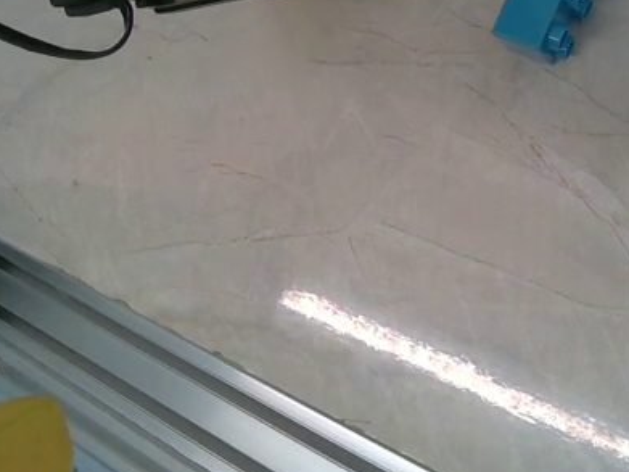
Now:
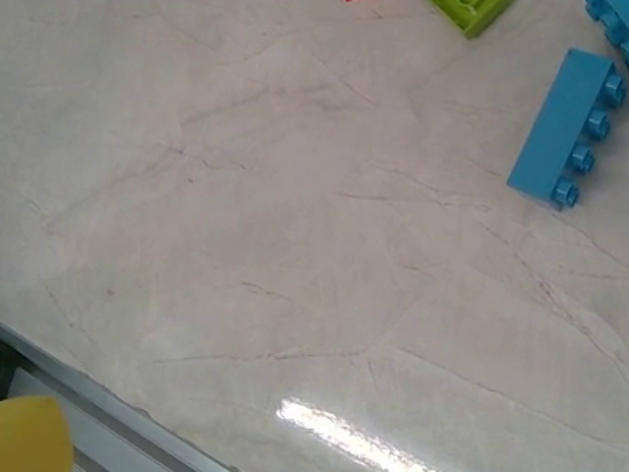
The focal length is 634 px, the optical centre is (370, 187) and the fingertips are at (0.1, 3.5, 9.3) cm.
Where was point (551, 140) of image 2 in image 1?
out of view
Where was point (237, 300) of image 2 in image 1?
[208, 183]
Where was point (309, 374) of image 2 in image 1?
[288, 255]
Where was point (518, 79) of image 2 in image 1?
out of view
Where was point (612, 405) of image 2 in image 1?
[607, 270]
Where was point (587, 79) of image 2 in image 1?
out of view
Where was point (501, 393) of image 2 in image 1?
[489, 264]
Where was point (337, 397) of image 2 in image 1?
[317, 276]
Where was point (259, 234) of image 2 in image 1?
[227, 111]
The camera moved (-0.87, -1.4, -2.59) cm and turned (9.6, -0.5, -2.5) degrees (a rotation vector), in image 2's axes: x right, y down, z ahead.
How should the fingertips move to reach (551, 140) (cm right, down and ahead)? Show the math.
Match in image 1: out of view, so can't triangulate
Depth: about 25.9 cm
Right of the camera = (x - centre x) * depth / focal length = (551 - 370) * 25.9 / 634 = 7.4 cm
Down from the camera = (y - centre y) * depth / focal length = (140 - 187) * 25.9 / 634 = -1.9 cm
From the fingertips = (right, down, depth) - fingertips = (7.4, -1.9, 25.9) - (0.1, 3.5, 9.3) = (7.3, -5.4, 16.6) cm
Is that point where the fingertips would close? no
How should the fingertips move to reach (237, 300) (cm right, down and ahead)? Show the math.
Match in image 1: (208, 183)
Lens distortion: small
Without the rotation = (208, 183) rotated by (-9.6, 0.5, 2.5) degrees = (210, 283)
Disparity in x = 210 - 237 = -27 px
Pixels from centre = 210 - 370 = -160 px
Depth = (focal length * move right - pixels from centre * move ahead) / disparity = (634 * (-0.87) - (-160) * (-2.59)) / (-27) = (-551.58 - 414.4) / (-27) = -965.98 / (-27) = 35.8 cm
Right of the camera = (x - centre x) * depth / focal length = (237 - 370) * 35.8 / 634 = -7.5 cm
Down from the camera = (y - centre y) * depth / focal length = (300 - 187) * 35.8 / 634 = 6.4 cm
From the fingertips = (right, down, depth) - fingertips = (-7.5, 6.4, 35.8) - (0.1, 3.5, 9.3) = (-7.6, 2.9, 26.5) cm
Is that point where the fingertips would close? no
